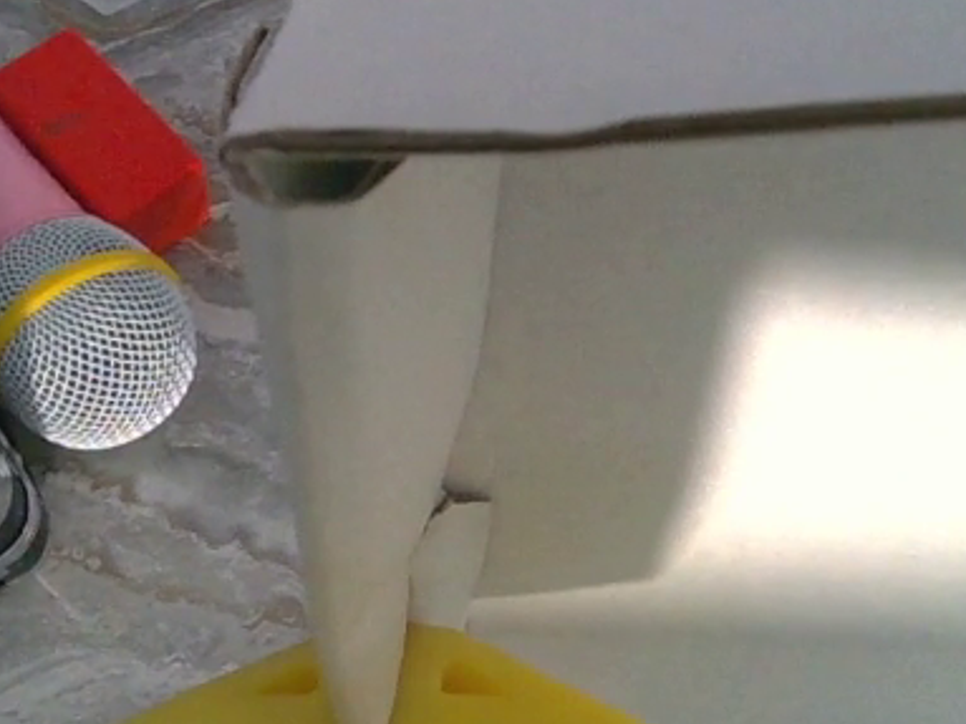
Would a rightward sideways sweep of the gripper, in the camera's view, be the direction that could clip the small red block seen at 59,94?
Answer:
No
If the gripper slid straight sideways into the small red block seen at 59,94, which side of the small red block seen at 59,94, as the camera sees it, would not take the hit, left or right?
Answer:
Left
